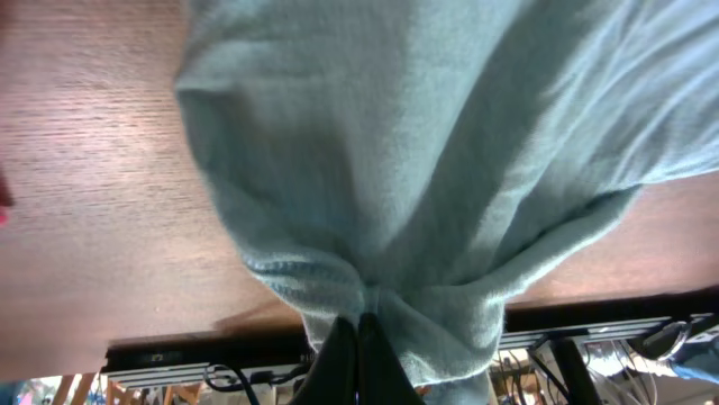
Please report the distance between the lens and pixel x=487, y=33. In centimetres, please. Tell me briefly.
Measured from the camera, pixel x=487, y=33 is 13.5 cm away.

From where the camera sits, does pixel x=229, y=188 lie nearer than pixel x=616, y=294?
Yes

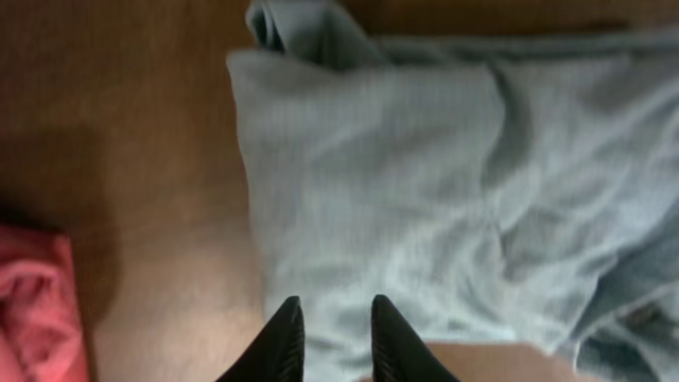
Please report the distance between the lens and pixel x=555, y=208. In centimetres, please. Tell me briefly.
Measured from the camera, pixel x=555, y=208 is 14.3 cm away.

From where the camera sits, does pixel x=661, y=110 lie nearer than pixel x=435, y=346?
Yes

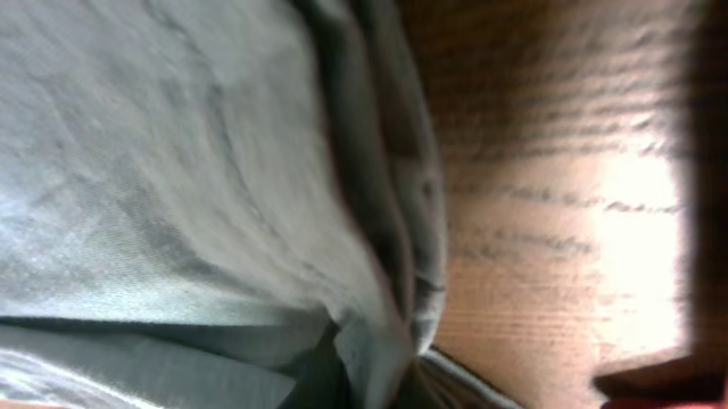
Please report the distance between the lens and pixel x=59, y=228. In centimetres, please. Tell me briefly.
Measured from the camera, pixel x=59, y=228 is 10.4 cm away.

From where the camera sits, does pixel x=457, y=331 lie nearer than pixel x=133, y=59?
No

